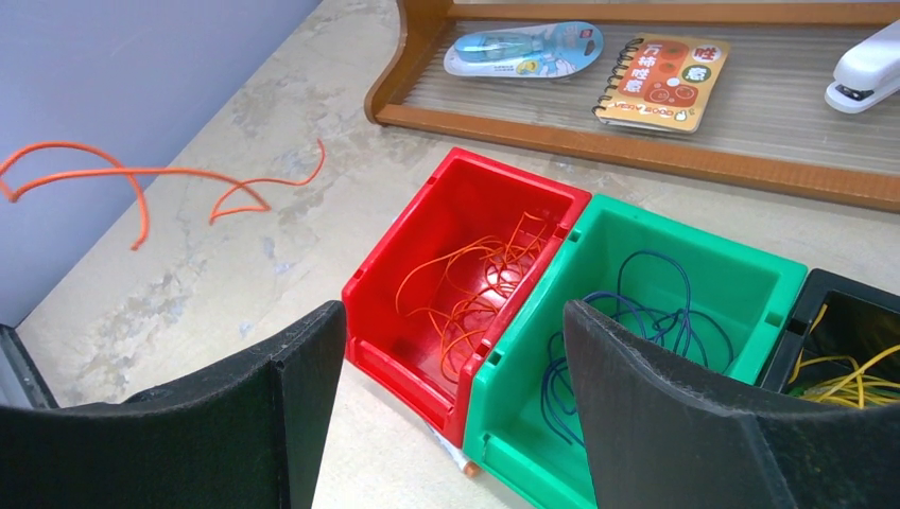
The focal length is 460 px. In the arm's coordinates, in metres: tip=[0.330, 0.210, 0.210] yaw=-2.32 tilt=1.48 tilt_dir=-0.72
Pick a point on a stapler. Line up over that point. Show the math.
Stapler: at (867, 71)
Where the gripper would land: (557, 436)
Error right in the picture ≈ 0.241 m
Error up in the picture ≈ 0.202 m
Picture right, in the arm's axes = (cos(yaw), sin(yaw)) = (cos(-2.32), sin(-2.32)) = (-0.681, -0.732)
Picture up, in the arm's axes = (-sin(yaw), cos(yaw)) = (0.732, -0.681)
Move = error right × picture right + error up × picture up = 0.241 × (-0.681, -0.732) + 0.202 × (0.732, -0.681) = (-0.016, -0.314) m
Goal = tip + move = (0.330, 0.210) + (-0.016, -0.314) = (0.314, -0.104) m
Distance to move = √((-0.016)² + (-0.314)²) = 0.314 m
Lined up to begin with (within 0.02 m)? 0.314 ≥ 0.02, so no
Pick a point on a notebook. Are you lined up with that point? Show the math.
Notebook: at (667, 69)
Where the gripper would land: (557, 436)
Error right in the picture ≈ 0.135 m
Error up in the picture ≈ 0.281 m
Picture right, in the arm's axes = (cos(yaw), sin(yaw)) = (cos(-2.32), sin(-2.32)) = (-0.681, -0.732)
Picture up, in the arm's axes = (-sin(yaw), cos(yaw)) = (0.732, -0.681)
Move = error right × picture right + error up × picture up = 0.135 × (-0.681, -0.732) + 0.281 × (0.732, -0.681) = (0.114, -0.290) m
Goal = tip + move = (0.330, 0.210) + (0.114, -0.290) = (0.444, -0.080) m
Distance to move = √(0.114² + (-0.290)²) = 0.312 m
Lined up (within 0.02 m)? 0.312 ≥ 0.02, so no
